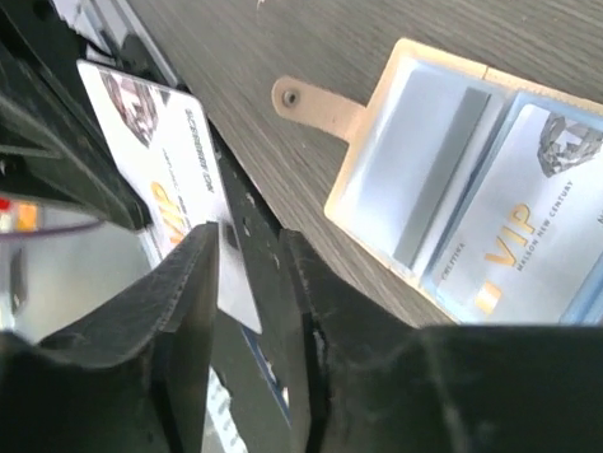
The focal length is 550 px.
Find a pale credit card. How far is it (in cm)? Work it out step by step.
Location: (568, 174)
Edges: (479, 187), (597, 260)
Apparent span = sqrt((597 - 479)^2 + (260 - 187)^2) = 139 px
Real span: about 5.1 cm
Distance from the camera = focal length * real span / apparent span = 550 * 5.1 / 139 = 20.2 cm
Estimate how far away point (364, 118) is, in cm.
29.6
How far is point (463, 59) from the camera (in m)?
0.250
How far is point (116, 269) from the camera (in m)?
0.529
